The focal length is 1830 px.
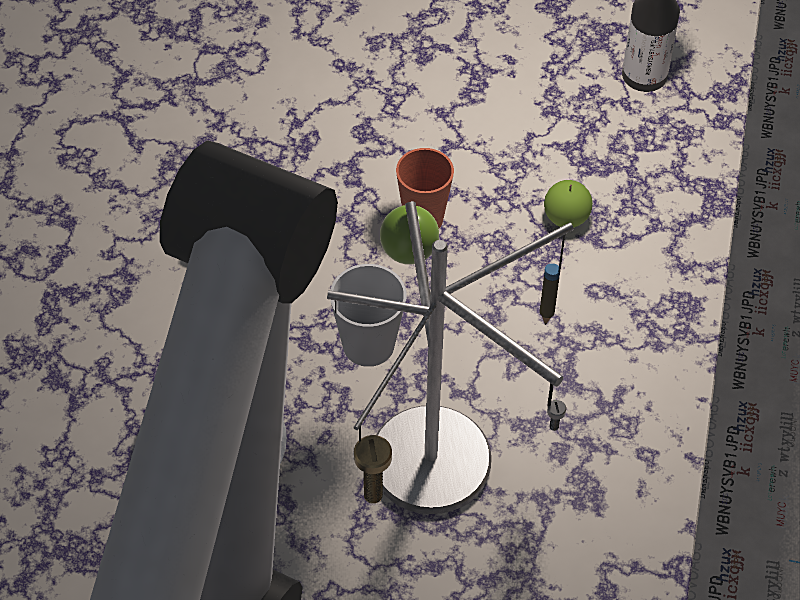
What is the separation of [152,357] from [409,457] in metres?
0.347

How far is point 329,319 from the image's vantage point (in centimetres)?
228.1

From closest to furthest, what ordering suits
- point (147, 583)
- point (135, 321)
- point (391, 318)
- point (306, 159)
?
point (147, 583) < point (391, 318) < point (135, 321) < point (306, 159)

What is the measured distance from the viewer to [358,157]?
7.971 feet

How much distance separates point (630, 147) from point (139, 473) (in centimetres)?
121.7

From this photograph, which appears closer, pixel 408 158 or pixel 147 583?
pixel 147 583

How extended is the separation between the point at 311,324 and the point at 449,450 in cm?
25.2

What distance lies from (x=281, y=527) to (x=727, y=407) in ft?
3.648

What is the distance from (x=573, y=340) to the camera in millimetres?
2266

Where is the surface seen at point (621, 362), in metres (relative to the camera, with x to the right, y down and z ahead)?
(0.272, 0.077, 2.248)

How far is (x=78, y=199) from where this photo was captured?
2386mm

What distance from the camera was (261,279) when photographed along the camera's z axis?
1.478 metres

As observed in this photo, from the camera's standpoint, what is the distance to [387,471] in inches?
84.36

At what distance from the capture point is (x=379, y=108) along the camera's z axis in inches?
97.57

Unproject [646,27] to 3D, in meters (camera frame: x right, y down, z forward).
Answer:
(0.323, -0.357, 2.400)

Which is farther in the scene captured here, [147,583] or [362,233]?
[362,233]

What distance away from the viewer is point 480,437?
2.170 m
